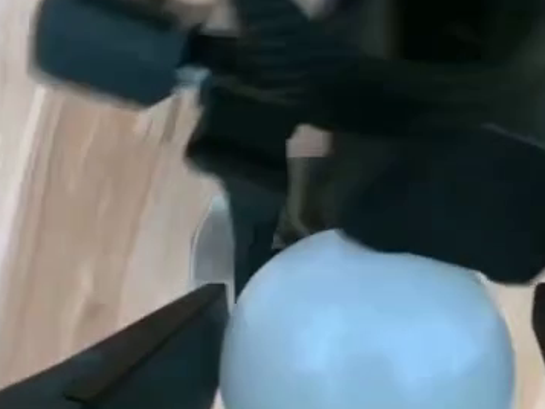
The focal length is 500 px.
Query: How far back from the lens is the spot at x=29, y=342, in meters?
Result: It's 0.220 meters away.
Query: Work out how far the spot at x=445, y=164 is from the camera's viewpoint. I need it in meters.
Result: The camera is 0.077 meters from the spot at x=445, y=164.
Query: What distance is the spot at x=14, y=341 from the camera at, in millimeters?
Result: Looks like 220 millimeters.
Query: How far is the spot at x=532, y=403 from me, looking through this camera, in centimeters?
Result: Somewhere near 22.5 centimeters.
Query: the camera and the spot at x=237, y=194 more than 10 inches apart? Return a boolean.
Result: false
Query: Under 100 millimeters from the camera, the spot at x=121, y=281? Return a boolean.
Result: false
